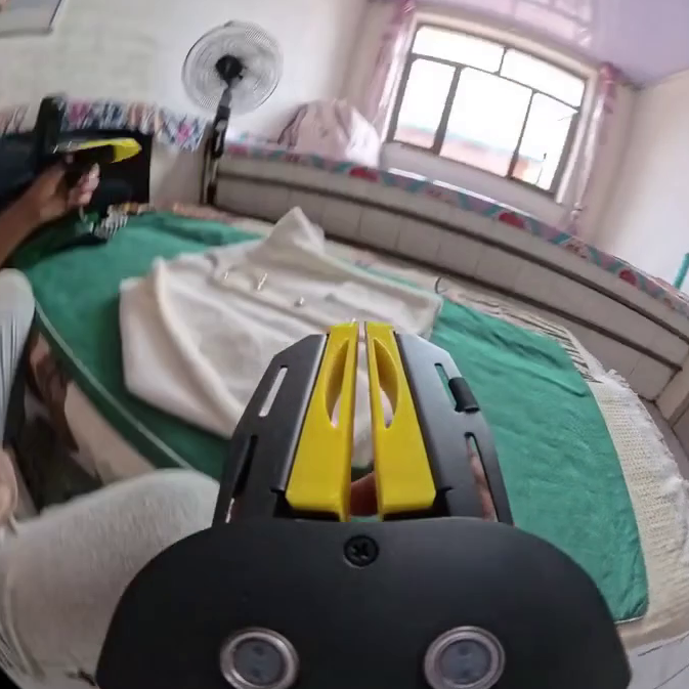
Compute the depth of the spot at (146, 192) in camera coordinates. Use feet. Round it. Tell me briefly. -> About 4 feet from the camera.
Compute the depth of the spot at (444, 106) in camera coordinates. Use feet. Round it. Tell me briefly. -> About 9 feet from the camera.
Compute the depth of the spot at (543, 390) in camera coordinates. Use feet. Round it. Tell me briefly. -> About 2 feet from the camera.
